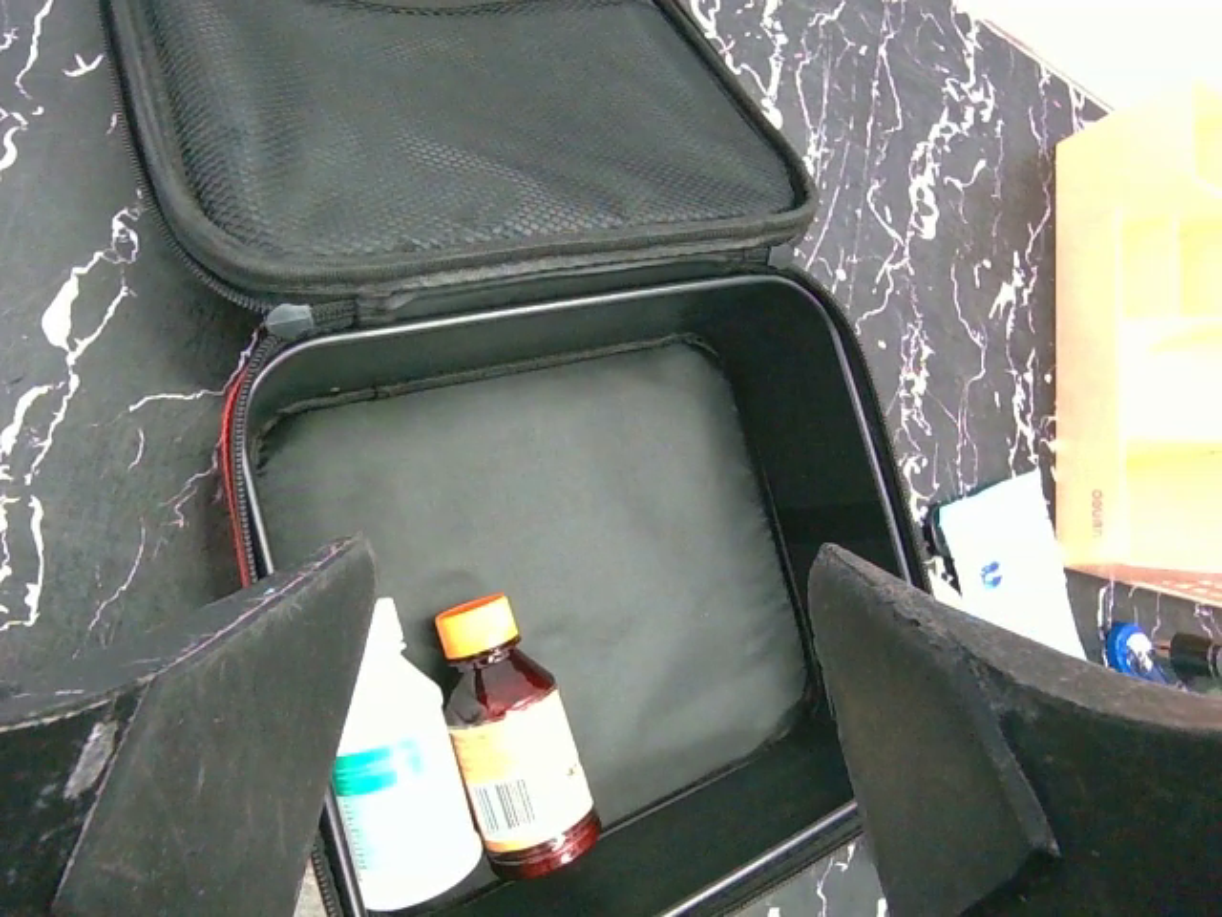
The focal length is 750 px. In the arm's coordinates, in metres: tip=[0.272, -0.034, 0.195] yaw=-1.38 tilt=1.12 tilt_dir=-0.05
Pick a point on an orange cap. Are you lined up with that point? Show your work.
Orange cap: at (478, 625)
Where the gripper would land, going straight down: (403, 584)
Gap right in the picture ≈ 0.021 m
Gap up in the picture ≈ -0.016 m
Picture right, in the arm's axes = (cos(yaw), sin(yaw)) = (cos(-1.38), sin(-1.38)) = (0.190, -0.982)
Picture up, in the arm's axes = (-sin(yaw), cos(yaw)) = (0.982, 0.190)
Move = gap right × picture right + gap up × picture up = 0.021 × (0.190, -0.982) + (-0.016) × (0.982, 0.190) = (-0.012, -0.024) m
New position = tip + move = (0.272, -0.034) + (-0.012, -0.024) = (0.260, -0.058) m
Distance to move = √((-0.012)² + (-0.024)²) = 0.027 m
Lined up (within 0.02 m)? 0.027 ≥ 0.02, so no
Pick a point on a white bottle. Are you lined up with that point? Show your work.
White bottle: at (401, 793)
Where the gripper would land, going straight down: (403, 584)
Gap right in the picture ≈ -0.006 m
Gap up in the picture ≈ -0.071 m
Picture right, in the arm's axes = (cos(yaw), sin(yaw)) = (cos(-1.38), sin(-1.38)) = (0.190, -0.982)
Picture up, in the arm's axes = (-sin(yaw), cos(yaw)) = (0.982, 0.190)
Move = gap right × picture right + gap up × picture up = -0.006 × (0.190, -0.982) + (-0.071) × (0.982, 0.190) = (-0.071, -0.008) m
New position = tip + move = (0.272, -0.034) + (-0.071, -0.008) = (0.201, -0.042) m
Distance to move = √((-0.071)² + (-0.008)²) = 0.071 m
Lined up (within 0.02 m)? 0.071 ≥ 0.02, so no
